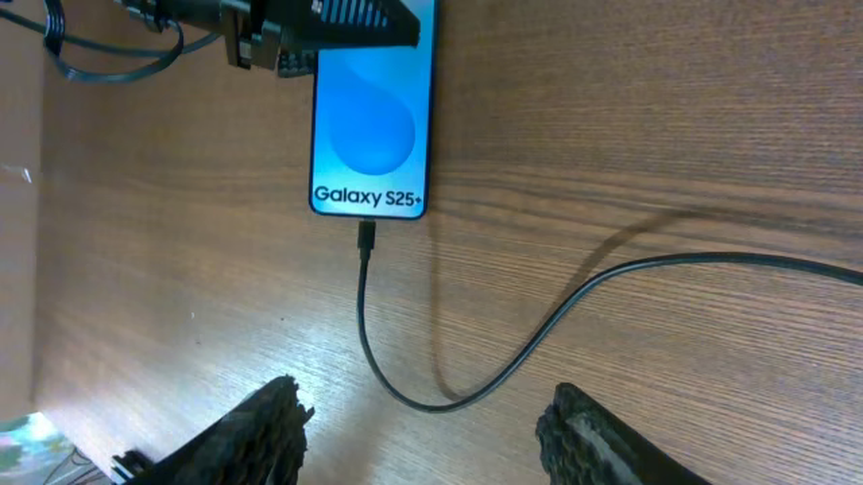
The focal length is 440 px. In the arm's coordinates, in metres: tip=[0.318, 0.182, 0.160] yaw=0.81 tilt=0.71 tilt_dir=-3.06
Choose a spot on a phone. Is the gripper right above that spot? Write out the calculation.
Phone: at (372, 81)
Going straight down, the gripper lands at: (596, 311)
Gap right in the picture ≈ -0.132 m
Gap up in the picture ≈ 0.143 m
Picture right, in the arm's axes = (cos(yaw), sin(yaw)) = (cos(0.81), sin(0.81)) = (0.689, 0.724)
Picture up, in the arm's axes = (-sin(yaw), cos(yaw)) = (-0.724, 0.689)
Move = gap right * picture right + gap up * picture up = -0.132 * (0.689, 0.724) + 0.143 * (-0.724, 0.689) = (-0.194, 0.003) m
Goal = tip + move = (0.318, 0.182) + (-0.194, 0.003) = (0.124, 0.185) m
Distance to move = sqrt((-0.194)^2 + 0.003^2) = 0.194 m
Lined up (within 0.02 m)? 0.194 >= 0.02, so no
